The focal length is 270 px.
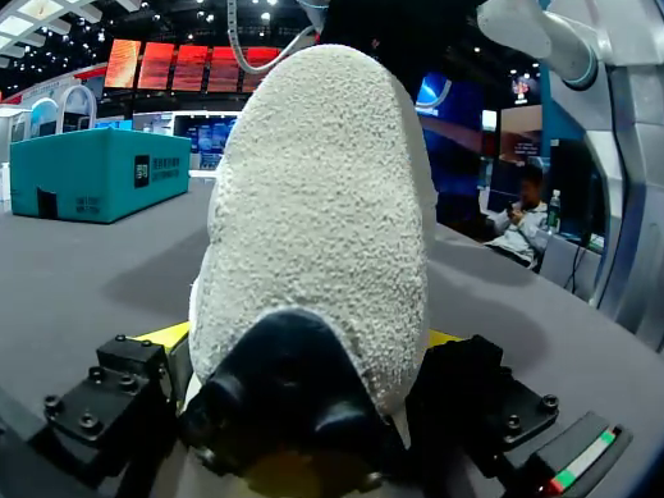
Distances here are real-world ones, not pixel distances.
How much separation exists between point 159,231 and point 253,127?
1.048ft

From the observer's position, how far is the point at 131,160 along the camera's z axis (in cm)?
32.4

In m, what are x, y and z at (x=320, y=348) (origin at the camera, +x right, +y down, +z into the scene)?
(-0.002, 0.019, 0.050)

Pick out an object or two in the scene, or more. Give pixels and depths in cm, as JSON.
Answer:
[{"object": "shoe", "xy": [315, 218], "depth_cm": 5.5}]

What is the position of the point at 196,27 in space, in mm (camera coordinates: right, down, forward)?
(-2657, -4435, 3555)

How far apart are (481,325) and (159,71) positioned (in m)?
6.202

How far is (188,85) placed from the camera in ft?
13.360

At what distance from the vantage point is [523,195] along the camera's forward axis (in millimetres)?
1566

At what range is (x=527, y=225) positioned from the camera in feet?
4.753

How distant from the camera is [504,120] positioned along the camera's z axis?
148.90 inches

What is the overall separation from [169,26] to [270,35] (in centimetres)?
223.9

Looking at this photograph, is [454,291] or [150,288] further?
[454,291]

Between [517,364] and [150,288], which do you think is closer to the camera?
[517,364]

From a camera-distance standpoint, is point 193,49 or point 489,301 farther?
point 193,49

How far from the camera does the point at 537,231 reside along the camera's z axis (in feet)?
4.557

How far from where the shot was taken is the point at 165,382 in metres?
0.061

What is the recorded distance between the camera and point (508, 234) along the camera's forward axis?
62.58 inches

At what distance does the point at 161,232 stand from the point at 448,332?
336 mm
